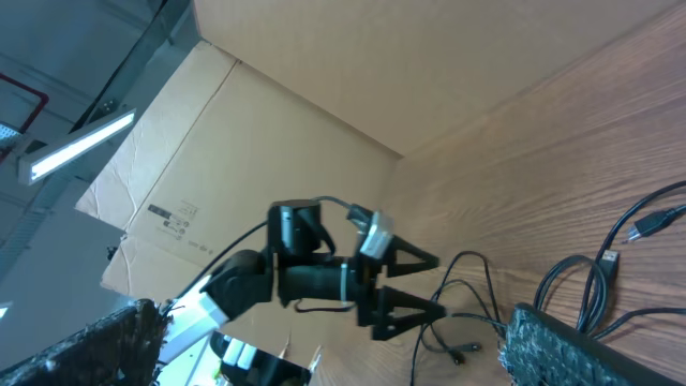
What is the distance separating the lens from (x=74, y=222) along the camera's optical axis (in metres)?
2.868

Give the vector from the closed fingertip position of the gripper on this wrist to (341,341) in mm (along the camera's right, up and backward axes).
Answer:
(4, -377, -858)

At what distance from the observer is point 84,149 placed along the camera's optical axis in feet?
8.414

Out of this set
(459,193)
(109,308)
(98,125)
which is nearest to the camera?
(459,193)

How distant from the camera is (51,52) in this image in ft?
9.216

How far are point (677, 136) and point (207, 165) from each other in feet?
3.411

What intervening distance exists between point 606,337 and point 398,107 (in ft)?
2.344

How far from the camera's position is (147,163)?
3.334 ft

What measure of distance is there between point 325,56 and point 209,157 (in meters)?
0.477

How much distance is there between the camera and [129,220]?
0.974 m

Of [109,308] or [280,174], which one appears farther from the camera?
[109,308]

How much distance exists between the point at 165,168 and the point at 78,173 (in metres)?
2.589

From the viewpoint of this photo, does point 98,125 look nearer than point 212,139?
No

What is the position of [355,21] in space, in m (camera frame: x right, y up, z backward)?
(0.032, 0.354, -0.725)

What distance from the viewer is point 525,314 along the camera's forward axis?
0.281 feet

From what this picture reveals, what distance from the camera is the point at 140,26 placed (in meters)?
3.113

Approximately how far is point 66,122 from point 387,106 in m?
3.108

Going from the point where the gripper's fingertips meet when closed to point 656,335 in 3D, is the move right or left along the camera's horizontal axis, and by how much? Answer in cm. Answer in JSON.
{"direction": "right", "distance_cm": 28.3}

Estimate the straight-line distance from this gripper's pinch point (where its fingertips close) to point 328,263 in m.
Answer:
0.342

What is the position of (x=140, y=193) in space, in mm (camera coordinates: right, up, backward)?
(-573, -6, -995)

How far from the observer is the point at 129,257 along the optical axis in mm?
960

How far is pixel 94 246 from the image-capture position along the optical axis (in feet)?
9.461

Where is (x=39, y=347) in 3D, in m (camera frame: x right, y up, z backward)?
(-2.330, -1.212, -2.668)

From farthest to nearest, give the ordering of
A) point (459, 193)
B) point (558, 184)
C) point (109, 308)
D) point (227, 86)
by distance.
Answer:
1. point (109, 308)
2. point (227, 86)
3. point (459, 193)
4. point (558, 184)

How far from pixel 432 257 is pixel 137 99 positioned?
351.5 cm

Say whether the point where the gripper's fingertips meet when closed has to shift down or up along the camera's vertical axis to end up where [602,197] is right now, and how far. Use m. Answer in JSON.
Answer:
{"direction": "up", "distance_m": 0.027}

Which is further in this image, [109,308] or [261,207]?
[109,308]
